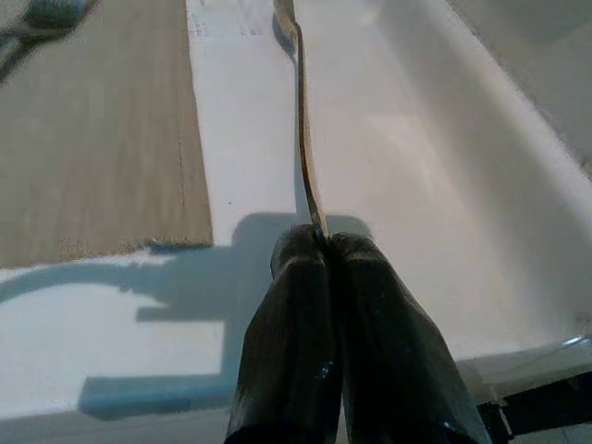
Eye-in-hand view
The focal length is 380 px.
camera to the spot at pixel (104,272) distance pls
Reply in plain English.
109 mm or so.

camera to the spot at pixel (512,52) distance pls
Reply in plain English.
140 mm or so.

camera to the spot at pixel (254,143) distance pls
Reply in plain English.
146 mm or so.

